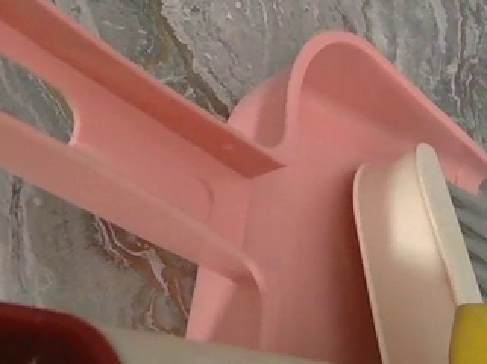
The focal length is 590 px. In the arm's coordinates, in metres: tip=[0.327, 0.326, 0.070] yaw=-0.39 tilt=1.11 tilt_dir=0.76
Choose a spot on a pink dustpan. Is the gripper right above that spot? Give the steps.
Pink dustpan: at (287, 204)
Spot straight below the gripper: (265, 337)
Error right in the image ≈ 0.046 m
Error up in the image ≈ 0.046 m
Image right, in the arm's axes = (cos(yaw), sin(yaw)) = (cos(-0.39), sin(-0.39)) = (0.925, -0.380)
Image up, in the arm's axes = (-sin(yaw), cos(yaw)) = (0.380, 0.925)
Move = error right × image right + error up × image up = 0.046 × (0.925, -0.380) + 0.046 × (0.380, 0.925) = (0.060, 0.025) m
New position = tip + move = (0.327, 0.326) + (0.060, 0.025) = (0.387, 0.351) m
Length of the move = √(0.060² + 0.025²) = 0.065 m
Lined up (within 0.02 m)? 0.065 ≥ 0.02, so no
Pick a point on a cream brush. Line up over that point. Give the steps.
Cream brush: at (418, 248)
Spot straight below the gripper: (265, 337)
Error right in the image ≈ 0.065 m
Error up in the image ≈ 0.029 m
Image right, in the arm's axes = (cos(yaw), sin(yaw)) = (cos(-0.39), sin(-0.39)) = (0.925, -0.380)
Image up, in the arm's axes = (-sin(yaw), cos(yaw)) = (0.380, 0.925)
Move = error right × image right + error up × image up = 0.065 × (0.925, -0.380) + 0.029 × (0.380, 0.925) = (0.071, 0.002) m
New position = tip + move = (0.327, 0.326) + (0.071, 0.002) = (0.398, 0.328) m
Length of the move = √(0.071² + 0.002²) = 0.071 m
Lined up before the move (within 0.02 m)? 0.071 ≥ 0.02, so no
